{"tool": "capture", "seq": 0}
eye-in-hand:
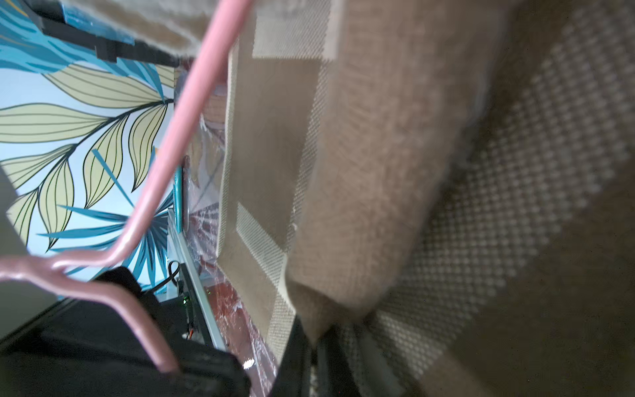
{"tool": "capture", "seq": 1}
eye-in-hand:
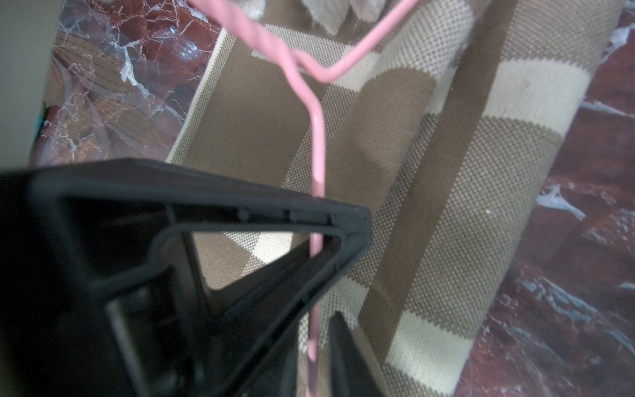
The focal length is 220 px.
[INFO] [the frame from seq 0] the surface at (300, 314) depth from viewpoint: 3.4 in
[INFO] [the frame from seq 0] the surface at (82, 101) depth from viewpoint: 17.8 in
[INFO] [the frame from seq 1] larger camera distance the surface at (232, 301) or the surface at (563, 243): the surface at (563, 243)
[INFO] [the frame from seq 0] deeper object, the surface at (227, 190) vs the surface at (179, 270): the surface at (179, 270)
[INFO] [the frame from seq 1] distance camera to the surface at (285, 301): 2.7 in
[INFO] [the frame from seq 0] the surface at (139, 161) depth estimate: 21.5 in
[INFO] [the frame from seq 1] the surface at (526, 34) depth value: 5.0 in
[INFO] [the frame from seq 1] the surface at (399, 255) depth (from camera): 5.4 in
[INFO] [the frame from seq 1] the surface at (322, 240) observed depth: 3.3 in
